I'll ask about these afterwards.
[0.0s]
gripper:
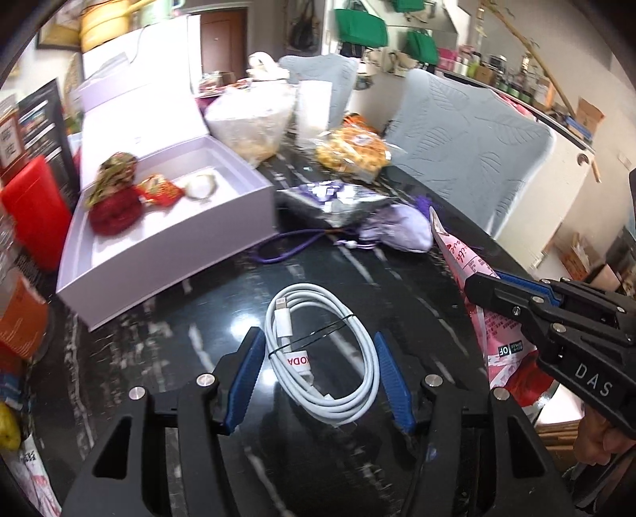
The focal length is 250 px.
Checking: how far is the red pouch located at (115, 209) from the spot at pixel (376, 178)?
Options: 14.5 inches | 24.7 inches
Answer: 14.5 inches
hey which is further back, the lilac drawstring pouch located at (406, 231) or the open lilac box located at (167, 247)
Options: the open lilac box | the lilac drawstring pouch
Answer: the lilac drawstring pouch
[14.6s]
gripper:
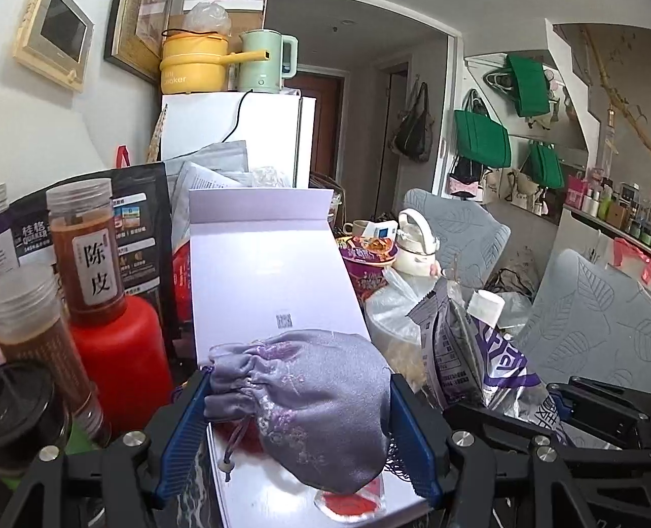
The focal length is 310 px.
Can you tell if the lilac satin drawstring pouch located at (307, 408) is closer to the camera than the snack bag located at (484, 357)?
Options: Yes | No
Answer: Yes
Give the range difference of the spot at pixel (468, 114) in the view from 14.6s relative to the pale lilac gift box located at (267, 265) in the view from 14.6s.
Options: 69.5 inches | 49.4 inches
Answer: 49.4 inches
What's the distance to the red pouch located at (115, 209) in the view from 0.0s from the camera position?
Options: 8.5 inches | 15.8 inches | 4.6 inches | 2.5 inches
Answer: 8.5 inches
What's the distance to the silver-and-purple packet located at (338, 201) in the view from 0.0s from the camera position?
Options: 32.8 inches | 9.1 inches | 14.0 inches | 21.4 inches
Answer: 9.1 inches
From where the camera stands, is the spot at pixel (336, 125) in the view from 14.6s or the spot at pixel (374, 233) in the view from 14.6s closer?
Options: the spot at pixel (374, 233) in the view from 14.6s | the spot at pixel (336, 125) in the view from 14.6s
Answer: the spot at pixel (374, 233) in the view from 14.6s
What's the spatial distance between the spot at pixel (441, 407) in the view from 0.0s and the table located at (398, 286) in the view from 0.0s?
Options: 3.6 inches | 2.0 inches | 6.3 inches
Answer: 6.3 inches
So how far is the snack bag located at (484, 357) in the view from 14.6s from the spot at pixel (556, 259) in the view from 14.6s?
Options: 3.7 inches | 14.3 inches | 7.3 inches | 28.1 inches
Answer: 28.1 inches
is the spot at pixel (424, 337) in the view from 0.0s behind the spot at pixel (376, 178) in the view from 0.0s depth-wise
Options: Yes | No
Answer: No
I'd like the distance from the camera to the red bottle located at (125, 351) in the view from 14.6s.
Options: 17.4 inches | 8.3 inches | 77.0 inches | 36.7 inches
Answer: 8.3 inches
